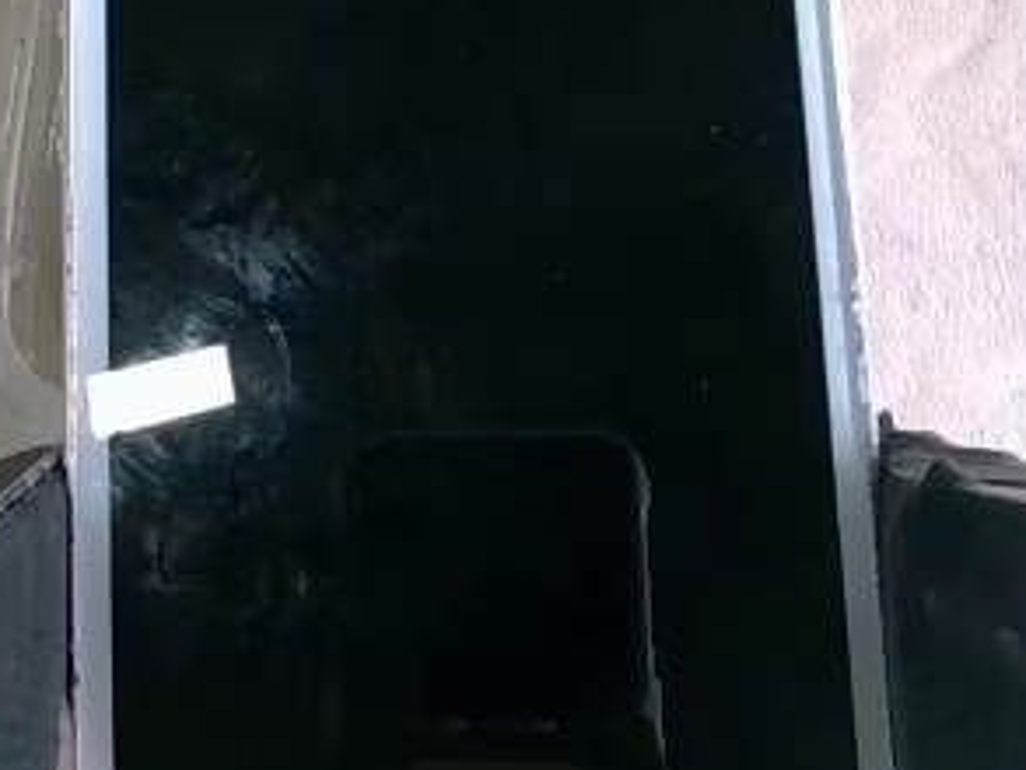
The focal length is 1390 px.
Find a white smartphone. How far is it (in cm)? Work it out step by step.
Location: (481, 743)
Opposite edges: (75, 429), (862, 407)
Size in pixels = sqrt((862 - 75)^2 + (429 - 407)^2) = 787 px
Actual size: about 5.4 cm
Distance = focal length * actual size / size in pixels = 1390 * 5.4 / 787 = 9.5 cm
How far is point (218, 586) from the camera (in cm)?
9.4
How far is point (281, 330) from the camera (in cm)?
9.7
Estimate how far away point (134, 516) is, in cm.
9.5
